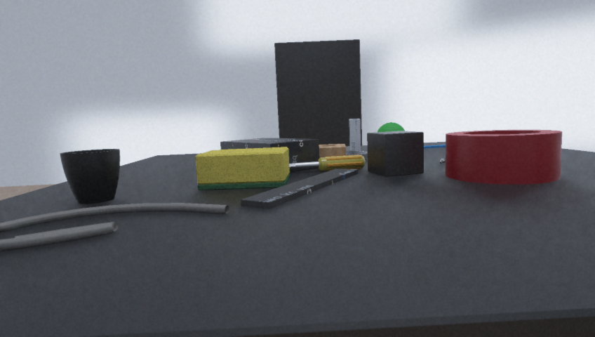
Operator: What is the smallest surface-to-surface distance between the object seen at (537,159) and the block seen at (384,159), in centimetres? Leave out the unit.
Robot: 2.5
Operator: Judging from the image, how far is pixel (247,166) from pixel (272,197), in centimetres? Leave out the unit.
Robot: 8.8
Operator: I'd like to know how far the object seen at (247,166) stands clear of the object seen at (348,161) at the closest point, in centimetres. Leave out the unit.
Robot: 3.9
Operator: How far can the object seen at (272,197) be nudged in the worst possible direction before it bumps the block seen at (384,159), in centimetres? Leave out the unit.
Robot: 1.9
